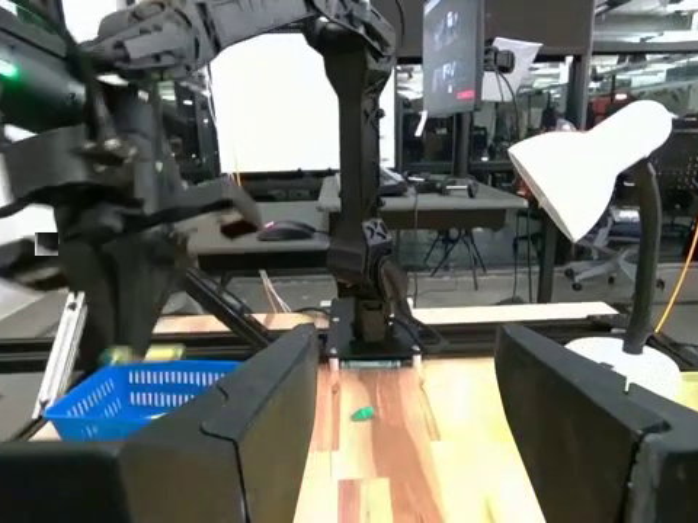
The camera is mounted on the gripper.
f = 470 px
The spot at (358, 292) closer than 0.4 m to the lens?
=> no
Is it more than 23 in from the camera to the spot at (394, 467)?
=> no
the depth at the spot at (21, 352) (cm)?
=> Roughly 65.7 cm.
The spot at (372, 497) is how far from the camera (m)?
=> That's 0.391 m.
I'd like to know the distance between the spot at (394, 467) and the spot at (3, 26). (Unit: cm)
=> Approximately 43.6 cm.
